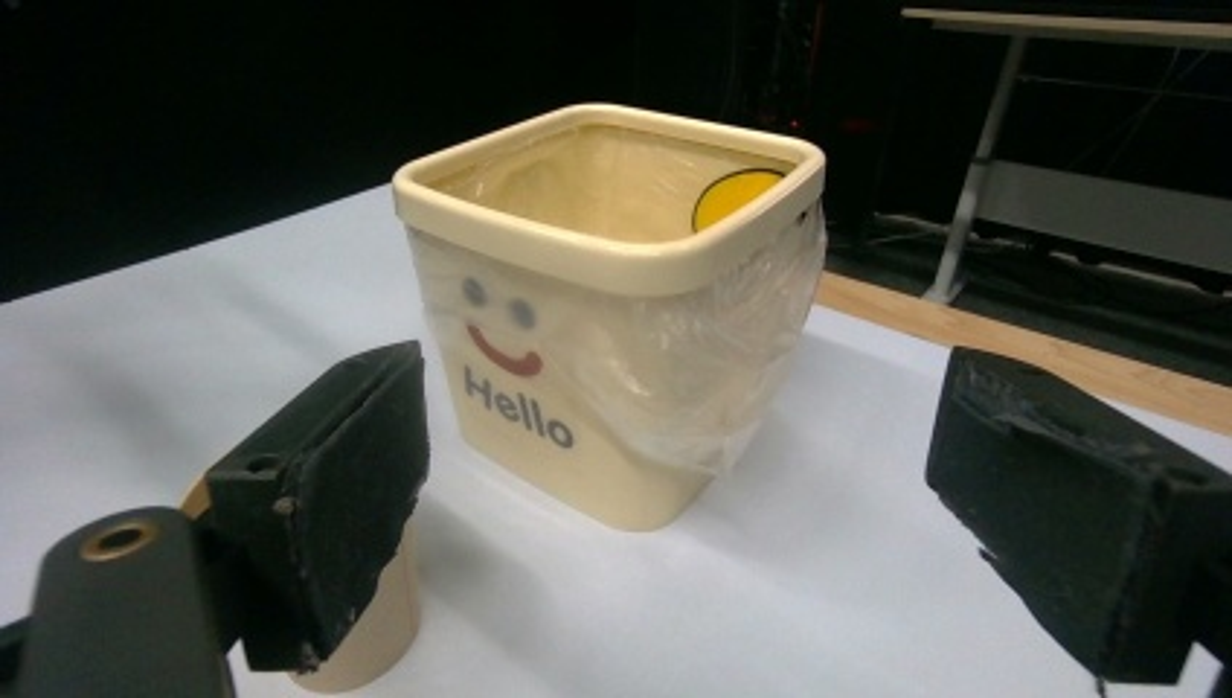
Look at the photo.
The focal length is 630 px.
In reality, the bin at 623,341 is 16.5cm wide.
The distance between the camera and the bin at 623,341 comes out to 22.9cm.
